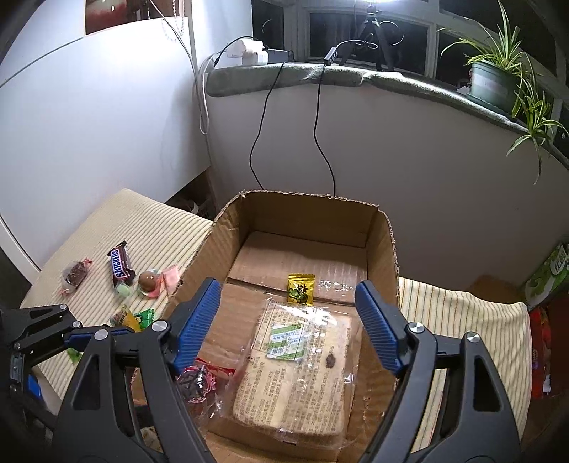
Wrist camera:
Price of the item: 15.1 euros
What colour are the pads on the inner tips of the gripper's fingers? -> Blue
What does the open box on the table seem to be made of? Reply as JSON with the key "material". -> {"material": "cardboard"}
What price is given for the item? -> The item is priced at 15.1 euros.
Tell me the distance between the camera and the small yellow packet at <301, 289>. Answer in a sentence. -> From where the picture was taken, the small yellow packet at <301, 289> is about 0.212 meters away.
From the big bread pack at <302, 370>, how far is the small yellow packet at <301, 289>? Answer in a sentence. -> As the crow flies, the big bread pack at <302, 370> to the small yellow packet at <301, 289> is 0.090 meters.
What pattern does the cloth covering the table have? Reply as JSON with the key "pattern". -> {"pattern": "stripes"}
